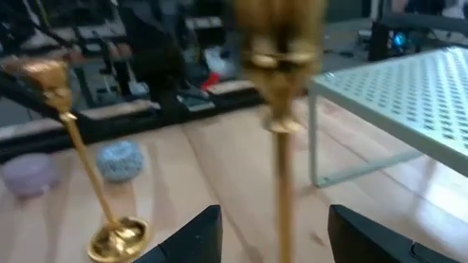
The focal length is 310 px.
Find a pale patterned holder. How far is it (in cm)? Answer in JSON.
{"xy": [29, 175], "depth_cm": 40.6}
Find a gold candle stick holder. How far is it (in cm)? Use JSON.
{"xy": [118, 243], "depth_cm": 31.9}
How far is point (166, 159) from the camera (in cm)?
47.9
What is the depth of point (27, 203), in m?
0.408
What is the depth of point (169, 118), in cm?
57.6
